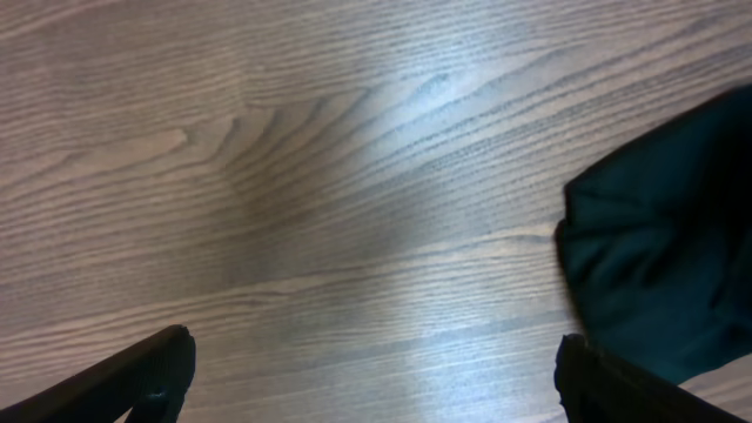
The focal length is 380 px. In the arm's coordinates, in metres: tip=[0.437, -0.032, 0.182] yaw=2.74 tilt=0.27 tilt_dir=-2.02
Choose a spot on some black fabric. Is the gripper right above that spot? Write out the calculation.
Black fabric: pixel (653, 230)
Spot straight below the gripper: (372, 211)
Error right in the picture ~ 0.209 m
Error up in the picture ~ -0.012 m
Picture right, in the arm's axes = (cos(yaw), sin(yaw)) = (cos(2.74), sin(2.74)) = (-0.920, 0.391)
Picture up, in the arm's axes = (-sin(yaw), cos(yaw)) = (-0.391, -0.920)
Move = error right * picture right + error up * picture up = 0.209 * (-0.920, 0.391) + (-0.012) * (-0.391, -0.920) = (-0.188, 0.093) m
Goal = tip + move = (0.437, -0.032) + (-0.188, 0.093) = (0.249, 0.061) m
Length of the move = sqrt((-0.188)**2 + 0.093**2) = 0.210 m
Lined up (within 0.02 m)? 0.210 >= 0.02, so no
